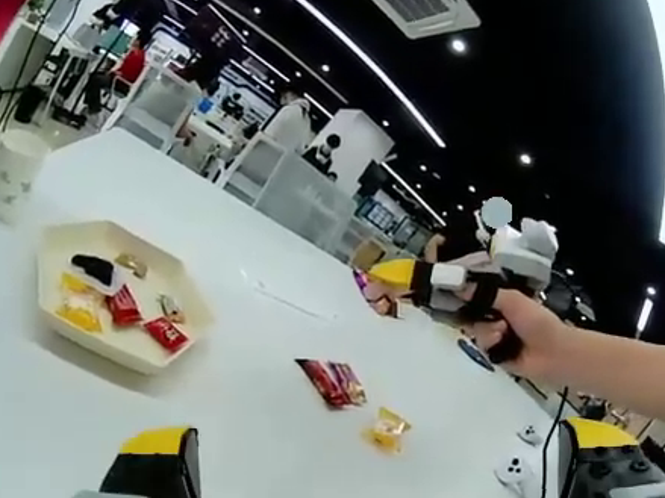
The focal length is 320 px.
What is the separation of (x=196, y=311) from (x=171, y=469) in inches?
11.41

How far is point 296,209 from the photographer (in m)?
1.264

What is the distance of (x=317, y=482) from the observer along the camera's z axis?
0.239 metres

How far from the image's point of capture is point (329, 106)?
5936 millimetres

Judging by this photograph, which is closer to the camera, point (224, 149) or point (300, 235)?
point (300, 235)

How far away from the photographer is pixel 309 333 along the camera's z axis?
1.761 feet

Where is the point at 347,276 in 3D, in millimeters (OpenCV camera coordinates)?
(55, 100, 1174)

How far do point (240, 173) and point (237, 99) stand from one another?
4.557 metres

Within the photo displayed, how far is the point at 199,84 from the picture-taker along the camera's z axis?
1809 mm

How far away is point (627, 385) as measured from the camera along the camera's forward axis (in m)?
0.178

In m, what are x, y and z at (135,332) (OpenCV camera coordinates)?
(-0.191, 0.073, 0.256)

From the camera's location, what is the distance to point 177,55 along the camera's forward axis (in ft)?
15.384

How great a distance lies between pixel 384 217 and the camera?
17.857ft

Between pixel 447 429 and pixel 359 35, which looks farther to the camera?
pixel 359 35

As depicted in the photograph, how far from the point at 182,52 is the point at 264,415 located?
21.440ft

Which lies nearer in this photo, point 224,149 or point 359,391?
point 359,391

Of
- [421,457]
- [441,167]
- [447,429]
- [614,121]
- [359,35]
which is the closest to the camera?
[421,457]

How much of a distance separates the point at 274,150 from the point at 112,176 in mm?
1402

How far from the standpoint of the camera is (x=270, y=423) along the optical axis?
11.14 inches

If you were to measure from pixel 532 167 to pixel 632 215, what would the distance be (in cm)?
152.7

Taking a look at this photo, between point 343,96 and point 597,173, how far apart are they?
15.438ft

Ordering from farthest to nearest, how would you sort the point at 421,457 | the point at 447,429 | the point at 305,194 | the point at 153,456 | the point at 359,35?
1. the point at 359,35
2. the point at 305,194
3. the point at 447,429
4. the point at 421,457
5. the point at 153,456

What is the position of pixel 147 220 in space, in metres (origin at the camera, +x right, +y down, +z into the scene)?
(-0.318, -0.055, 0.481)
